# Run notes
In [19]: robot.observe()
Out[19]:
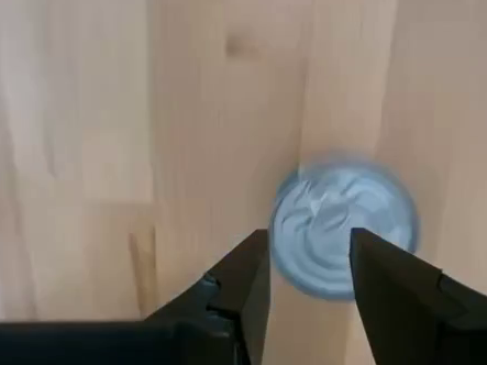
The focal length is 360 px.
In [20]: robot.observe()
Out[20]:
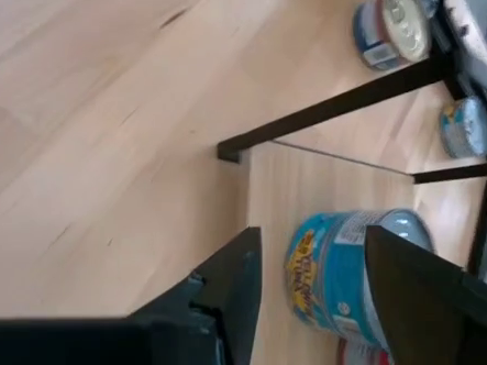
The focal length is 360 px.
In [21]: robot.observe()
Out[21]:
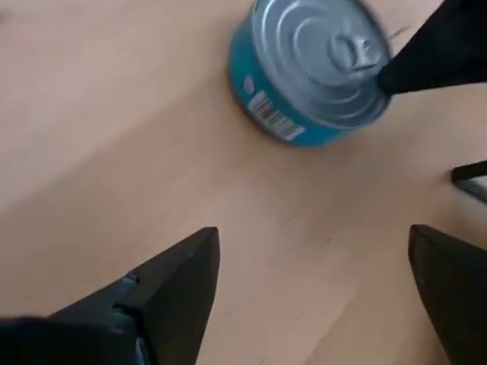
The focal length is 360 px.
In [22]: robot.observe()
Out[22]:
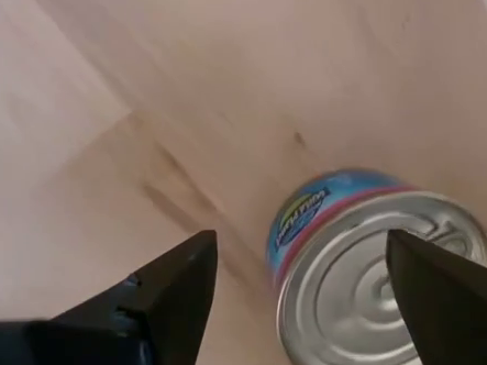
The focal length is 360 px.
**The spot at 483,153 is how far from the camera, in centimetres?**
15.8 centimeters

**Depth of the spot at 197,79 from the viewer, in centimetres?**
14.2 centimeters

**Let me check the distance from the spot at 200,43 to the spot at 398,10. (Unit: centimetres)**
7.9 centimeters

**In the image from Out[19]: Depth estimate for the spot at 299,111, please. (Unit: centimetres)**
21.4 centimeters

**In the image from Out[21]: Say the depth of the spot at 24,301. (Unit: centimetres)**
14.2 centimeters

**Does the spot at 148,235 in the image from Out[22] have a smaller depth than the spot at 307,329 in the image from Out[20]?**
Yep

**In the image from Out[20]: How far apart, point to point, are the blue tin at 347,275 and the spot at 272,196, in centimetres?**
7.2 centimeters

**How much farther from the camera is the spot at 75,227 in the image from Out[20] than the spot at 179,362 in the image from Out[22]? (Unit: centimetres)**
13.6 centimeters

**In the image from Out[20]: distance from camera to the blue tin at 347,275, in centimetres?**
19.4 centimeters

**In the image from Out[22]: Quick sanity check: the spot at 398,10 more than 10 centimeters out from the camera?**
Yep

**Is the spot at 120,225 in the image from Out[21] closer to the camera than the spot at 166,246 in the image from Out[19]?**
Yep

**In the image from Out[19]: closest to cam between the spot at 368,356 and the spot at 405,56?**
The spot at 405,56

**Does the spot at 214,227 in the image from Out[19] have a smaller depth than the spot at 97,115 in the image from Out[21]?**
Nope

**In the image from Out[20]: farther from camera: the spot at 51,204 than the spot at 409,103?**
Nope

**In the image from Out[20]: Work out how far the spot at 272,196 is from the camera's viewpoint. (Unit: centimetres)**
23.7 centimeters

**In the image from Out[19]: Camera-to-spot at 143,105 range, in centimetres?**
22.6 centimeters

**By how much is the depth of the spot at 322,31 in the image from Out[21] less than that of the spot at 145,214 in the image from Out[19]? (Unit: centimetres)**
6.9 centimeters

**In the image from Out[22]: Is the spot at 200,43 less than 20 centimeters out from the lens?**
Yep

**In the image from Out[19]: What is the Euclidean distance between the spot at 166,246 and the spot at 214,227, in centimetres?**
3.8 centimeters

